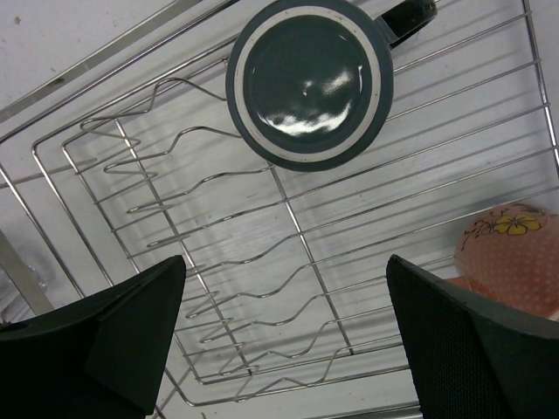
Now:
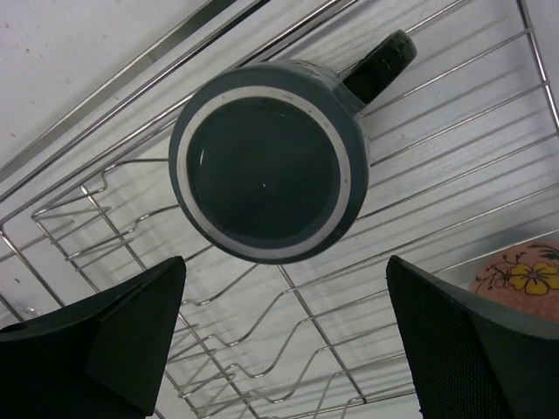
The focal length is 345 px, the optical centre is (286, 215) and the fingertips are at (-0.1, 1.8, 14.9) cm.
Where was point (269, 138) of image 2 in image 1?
[317, 52]
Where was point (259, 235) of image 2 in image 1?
[295, 139]
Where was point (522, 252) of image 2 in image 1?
[506, 209]
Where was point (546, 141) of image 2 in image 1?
[532, 116]
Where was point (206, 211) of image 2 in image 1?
[253, 113]
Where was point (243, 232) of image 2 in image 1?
[281, 135]
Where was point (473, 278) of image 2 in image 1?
[462, 233]
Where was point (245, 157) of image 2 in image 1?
[294, 68]
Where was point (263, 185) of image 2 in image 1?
[304, 94]
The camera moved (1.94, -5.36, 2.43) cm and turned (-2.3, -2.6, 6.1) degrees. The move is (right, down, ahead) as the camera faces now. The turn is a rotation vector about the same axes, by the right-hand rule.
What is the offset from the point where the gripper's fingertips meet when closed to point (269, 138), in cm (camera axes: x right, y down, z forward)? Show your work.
In image 1: (317, 52)
Lens distortion: small
With the camera's turn undone = (317, 52) rotated by (2.3, 2.6, -6.1) degrees = (315, 31)
Parallax in y = 31 - 138 = -107 px
Pixels from centre = 31 - 215 = -184 px
Depth = (focal length * move down - pixels from centre * move ahead) / parallax = (345 * (-5.36) - (-184) * 2.43) / (-107) = (-1849.2 - (-447.12)) / (-107) = -1402.08 / (-107) = 13.1 cm
Right of the camera = (x - centre x) * depth / focal length = (269 - 286) * 13.1 / 345 = -0.6 cm
Down from the camera = (y - centre y) * depth / focal length = (138 - 215) * 13.1 / 345 = -2.9 cm
From the fingertips = (right, down, depth) - fingertips = (-0.6, -2.9, 13.1) - (-0.1, 1.8, 14.9) = (-0.5, -4.7, -1.8) cm
Would closing now pinch that exact spot? no
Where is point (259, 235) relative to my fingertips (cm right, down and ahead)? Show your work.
In image 1: (295, 139)
Lens distortion: small
With the camera's turn undone = (295, 139) rotated by (2.3, 2.6, -6.1) degrees = (302, 123)
Parallax in y = 123 - 235 = -112 px
Pixels from centre = 123 - 215 = -92 px
Depth = (focal length * move down - pixels from centre * move ahead) / parallax = (345 * (-5.36) - (-92) * 2.43) / (-112) = (-1849.2 - (-223.56)) / (-112) = -1625.64 / (-112) = 14.5 cm
Right of the camera = (x - centre x) * depth / focal length = (259 - 286) * 14.5 / 345 = -1.1 cm
Down from the camera = (y - centre y) * depth / focal length = (235 - 215) * 14.5 / 345 = 0.8 cm
From the fingertips = (right, down, depth) - fingertips = (-1.1, 0.8, 14.5) - (-0.1, 1.8, 14.9) = (-1.0, -1.0, -0.4) cm
Would closing now pinch that exact spot? yes
